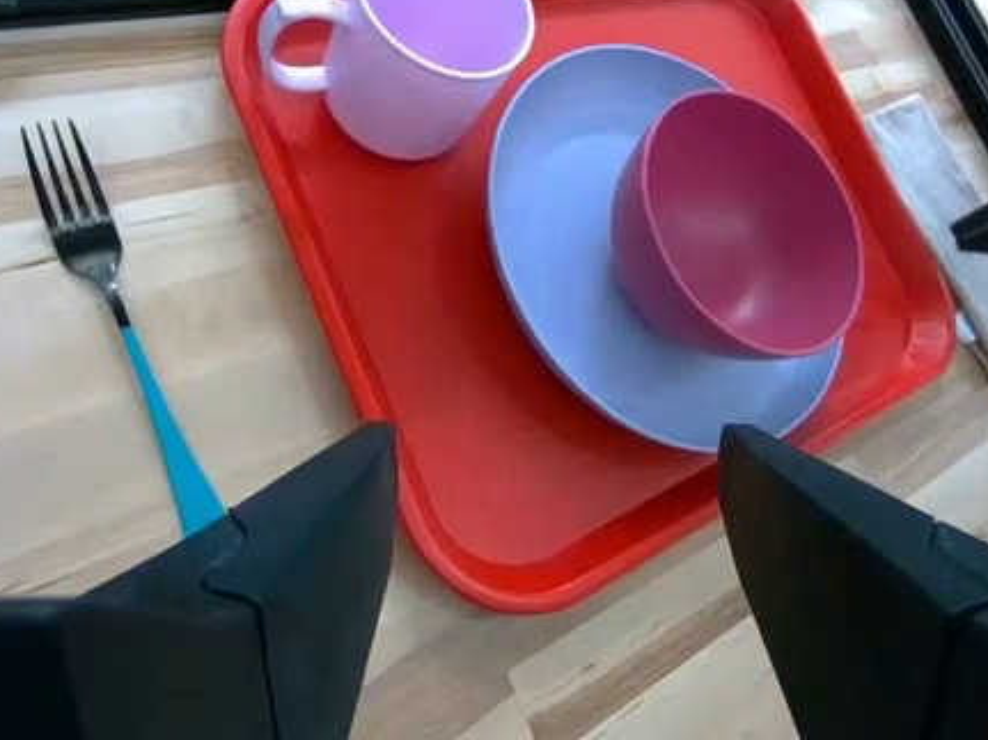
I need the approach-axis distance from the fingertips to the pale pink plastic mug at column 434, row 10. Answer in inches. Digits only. 12.5
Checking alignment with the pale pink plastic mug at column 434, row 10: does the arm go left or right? left
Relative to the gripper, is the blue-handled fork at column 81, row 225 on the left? yes
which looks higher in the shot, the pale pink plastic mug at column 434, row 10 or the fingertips the pale pink plastic mug at column 434, row 10
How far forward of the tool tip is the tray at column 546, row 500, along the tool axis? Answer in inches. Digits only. 9.3
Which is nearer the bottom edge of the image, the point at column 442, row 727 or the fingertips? the point at column 442, row 727
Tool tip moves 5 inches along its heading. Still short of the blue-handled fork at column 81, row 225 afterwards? yes
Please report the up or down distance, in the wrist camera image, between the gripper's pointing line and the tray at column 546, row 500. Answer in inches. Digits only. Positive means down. 6.2
